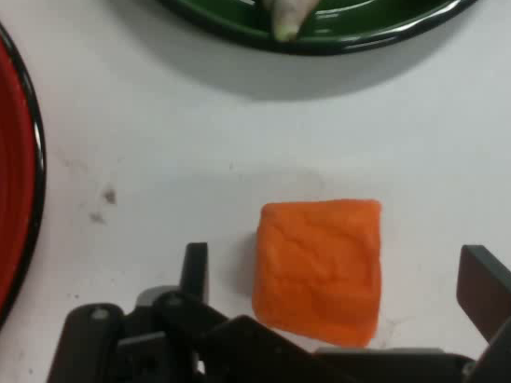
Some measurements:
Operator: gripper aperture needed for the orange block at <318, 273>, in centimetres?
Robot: 4 centimetres.
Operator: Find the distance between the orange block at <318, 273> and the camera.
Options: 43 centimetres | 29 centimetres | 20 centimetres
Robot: 20 centimetres
